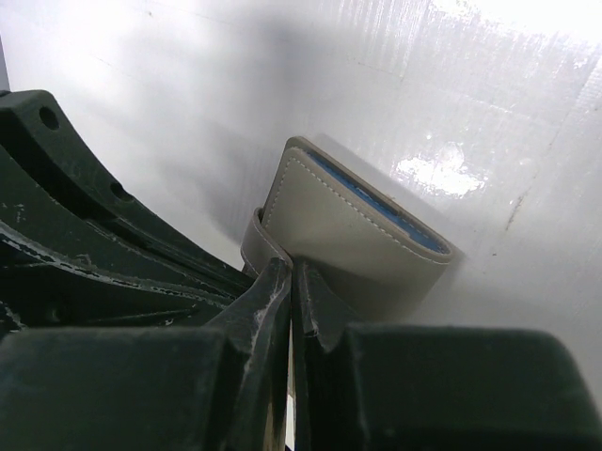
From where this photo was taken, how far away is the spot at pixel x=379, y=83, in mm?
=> Maybe 124mm.
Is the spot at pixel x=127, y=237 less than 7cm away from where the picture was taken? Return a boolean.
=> False
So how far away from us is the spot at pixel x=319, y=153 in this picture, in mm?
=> I'd estimate 142mm.
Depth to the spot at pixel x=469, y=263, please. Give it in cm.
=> About 11.9cm.
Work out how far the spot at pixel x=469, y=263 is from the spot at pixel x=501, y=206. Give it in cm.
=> About 2.2cm apart.
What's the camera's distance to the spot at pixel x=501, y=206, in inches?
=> The camera is 4.3in from the spot at pixel x=501, y=206.
